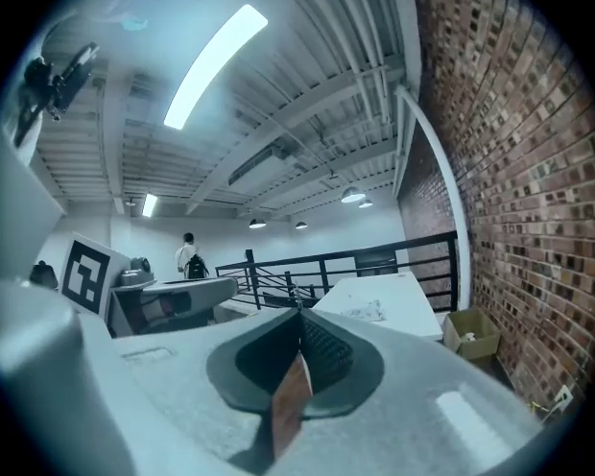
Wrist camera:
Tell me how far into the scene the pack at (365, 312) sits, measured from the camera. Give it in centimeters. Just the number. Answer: 57.3
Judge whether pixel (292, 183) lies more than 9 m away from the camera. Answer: no
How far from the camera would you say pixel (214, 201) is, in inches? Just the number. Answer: 167.4
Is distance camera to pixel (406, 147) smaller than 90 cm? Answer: no
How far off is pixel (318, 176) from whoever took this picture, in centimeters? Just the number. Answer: 348.5
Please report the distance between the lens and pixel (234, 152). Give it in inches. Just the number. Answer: 86.1
